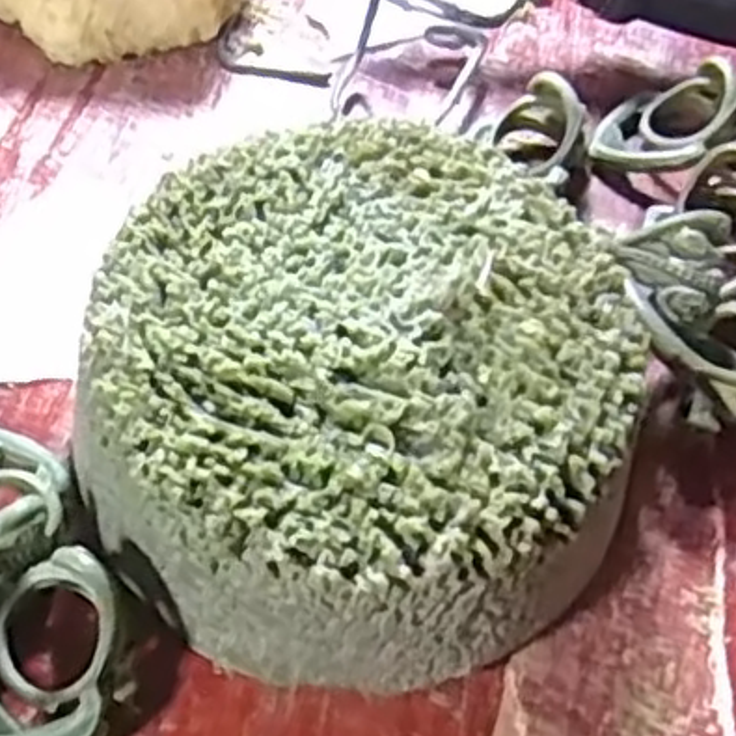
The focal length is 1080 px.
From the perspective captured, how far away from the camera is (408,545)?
178mm

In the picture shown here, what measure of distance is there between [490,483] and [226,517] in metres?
0.043

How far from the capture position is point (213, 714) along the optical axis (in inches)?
7.95

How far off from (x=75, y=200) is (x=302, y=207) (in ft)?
0.260

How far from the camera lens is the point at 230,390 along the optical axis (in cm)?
18.6

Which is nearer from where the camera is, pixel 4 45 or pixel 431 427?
pixel 431 427

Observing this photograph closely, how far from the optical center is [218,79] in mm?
284

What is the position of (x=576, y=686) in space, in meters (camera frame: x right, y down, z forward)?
(0.038, 0.058, 0.211)

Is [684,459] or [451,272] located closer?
[451,272]

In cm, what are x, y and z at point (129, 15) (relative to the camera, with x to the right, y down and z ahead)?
(-6.3, -9.3, 27.3)

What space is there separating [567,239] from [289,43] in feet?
0.389

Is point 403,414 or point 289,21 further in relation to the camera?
point 289,21

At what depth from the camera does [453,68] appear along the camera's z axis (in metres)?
0.293

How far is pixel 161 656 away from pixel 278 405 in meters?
0.055

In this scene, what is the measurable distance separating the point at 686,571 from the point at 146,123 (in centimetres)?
16.5

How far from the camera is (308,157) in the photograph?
0.701ft

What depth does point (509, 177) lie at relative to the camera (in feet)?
0.721

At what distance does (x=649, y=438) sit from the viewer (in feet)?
0.788

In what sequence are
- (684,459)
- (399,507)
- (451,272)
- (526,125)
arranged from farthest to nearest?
(526,125) → (684,459) → (451,272) → (399,507)

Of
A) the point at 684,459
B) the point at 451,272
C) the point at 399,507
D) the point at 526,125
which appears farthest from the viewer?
the point at 526,125

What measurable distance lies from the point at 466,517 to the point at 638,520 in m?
0.063

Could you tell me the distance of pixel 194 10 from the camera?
0.905ft

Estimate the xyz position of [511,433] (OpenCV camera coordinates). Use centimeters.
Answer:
(2.4, 1.1, 18.7)
